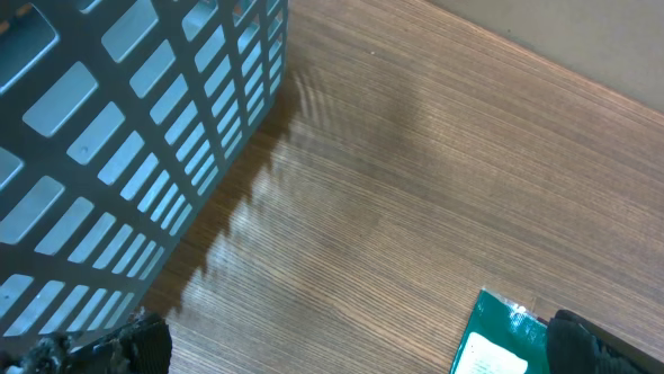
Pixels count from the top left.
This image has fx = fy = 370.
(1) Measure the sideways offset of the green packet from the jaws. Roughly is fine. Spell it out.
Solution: right: eleven centimetres
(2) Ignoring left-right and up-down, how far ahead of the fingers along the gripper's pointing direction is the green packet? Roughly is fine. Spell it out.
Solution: fourteen centimetres
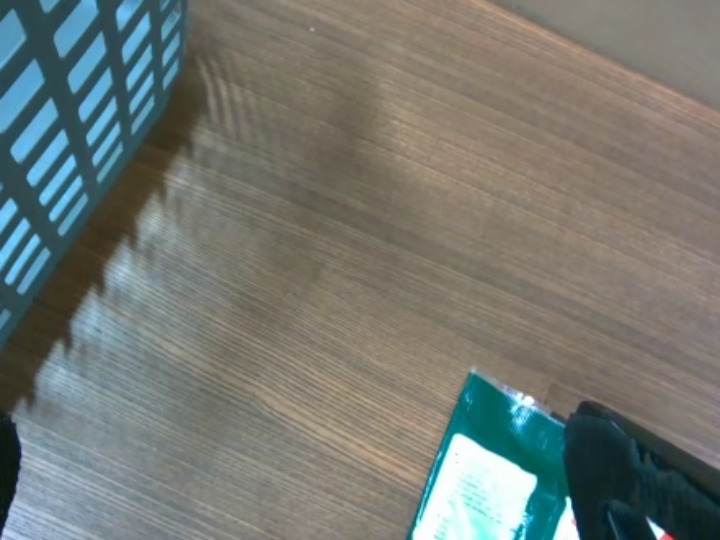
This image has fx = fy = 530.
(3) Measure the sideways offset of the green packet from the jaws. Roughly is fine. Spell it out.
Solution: right: eleven centimetres
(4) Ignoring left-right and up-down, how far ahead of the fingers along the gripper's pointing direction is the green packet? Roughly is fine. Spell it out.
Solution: fourteen centimetres
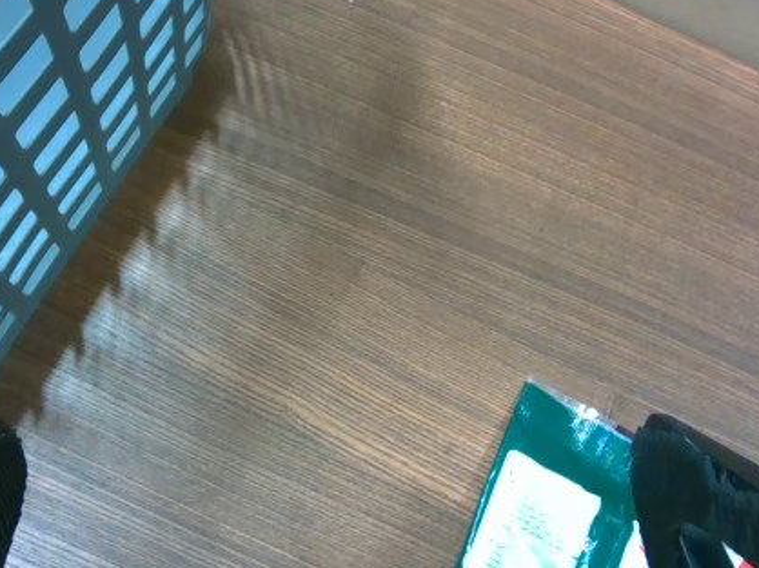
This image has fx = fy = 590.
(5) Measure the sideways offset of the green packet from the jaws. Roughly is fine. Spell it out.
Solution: right: eleven centimetres
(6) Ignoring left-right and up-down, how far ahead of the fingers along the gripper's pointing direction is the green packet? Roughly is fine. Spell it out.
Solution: fourteen centimetres
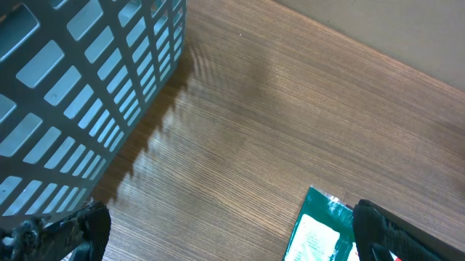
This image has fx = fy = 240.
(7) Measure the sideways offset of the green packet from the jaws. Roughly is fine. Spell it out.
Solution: right: eleven centimetres
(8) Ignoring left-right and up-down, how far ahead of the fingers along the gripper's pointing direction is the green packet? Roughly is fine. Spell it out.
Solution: fourteen centimetres
